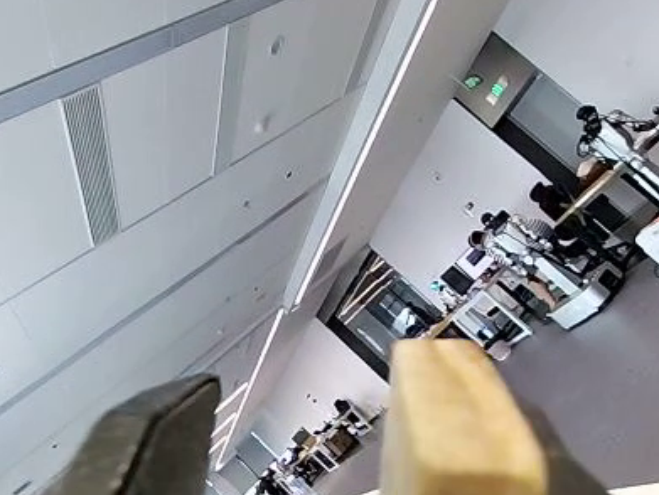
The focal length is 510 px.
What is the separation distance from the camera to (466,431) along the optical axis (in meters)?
0.058

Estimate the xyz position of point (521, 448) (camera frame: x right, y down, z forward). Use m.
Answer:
(0.022, 0.023, 0.056)

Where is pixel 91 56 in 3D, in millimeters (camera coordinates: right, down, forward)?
(-839, -663, 1953)

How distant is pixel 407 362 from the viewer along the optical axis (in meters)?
0.078

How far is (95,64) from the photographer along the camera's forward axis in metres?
1.982

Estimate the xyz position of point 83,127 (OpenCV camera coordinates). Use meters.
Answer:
(-0.949, -0.454, 2.090)

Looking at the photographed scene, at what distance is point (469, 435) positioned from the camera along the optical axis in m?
0.057

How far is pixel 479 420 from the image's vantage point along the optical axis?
0.200 ft

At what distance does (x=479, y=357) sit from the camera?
0.083 m

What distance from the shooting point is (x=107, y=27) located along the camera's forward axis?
76.18 inches

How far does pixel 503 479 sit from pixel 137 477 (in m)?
0.047

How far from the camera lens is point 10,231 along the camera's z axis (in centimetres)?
210.5

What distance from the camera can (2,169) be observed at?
76.31 inches
